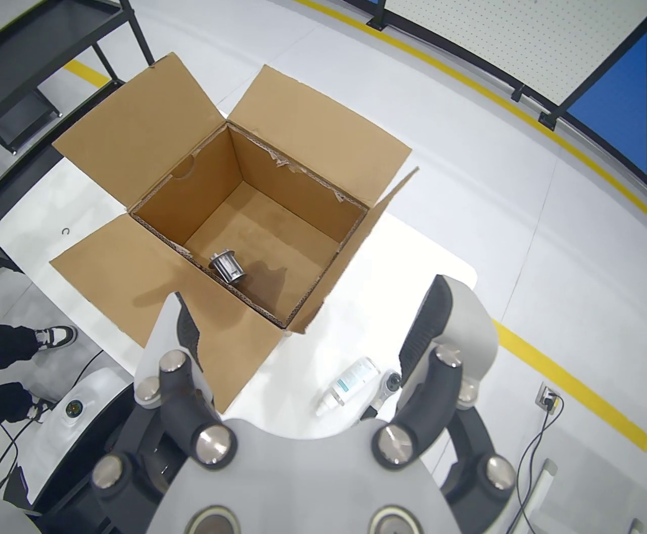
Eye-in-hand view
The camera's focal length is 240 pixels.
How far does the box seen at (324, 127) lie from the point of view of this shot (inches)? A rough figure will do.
16in.

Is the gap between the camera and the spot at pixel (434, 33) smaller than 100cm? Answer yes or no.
No.

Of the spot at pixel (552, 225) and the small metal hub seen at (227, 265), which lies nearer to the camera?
The small metal hub seen at (227, 265).

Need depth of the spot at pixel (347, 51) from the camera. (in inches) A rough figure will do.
68in.

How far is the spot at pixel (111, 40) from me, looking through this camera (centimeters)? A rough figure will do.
149cm.

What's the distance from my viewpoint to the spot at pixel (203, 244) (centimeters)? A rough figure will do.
51cm.

